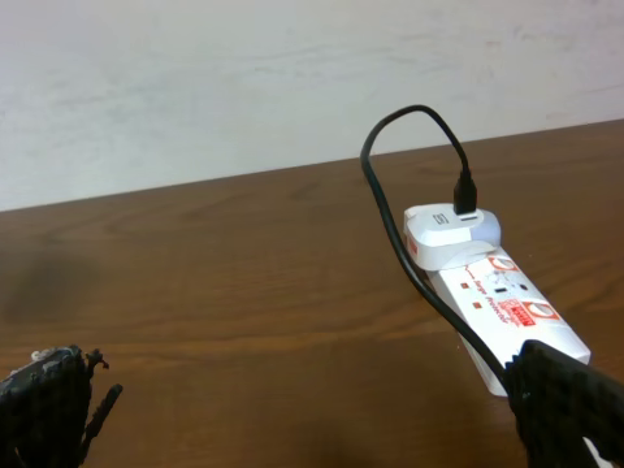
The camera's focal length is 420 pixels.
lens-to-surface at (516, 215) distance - 444 mm
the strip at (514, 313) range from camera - 289 mm
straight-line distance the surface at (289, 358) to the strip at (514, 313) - 158 mm
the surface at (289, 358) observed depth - 308 mm
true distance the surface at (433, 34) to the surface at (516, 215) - 255 mm
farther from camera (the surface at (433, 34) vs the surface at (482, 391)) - The surface at (433, 34)
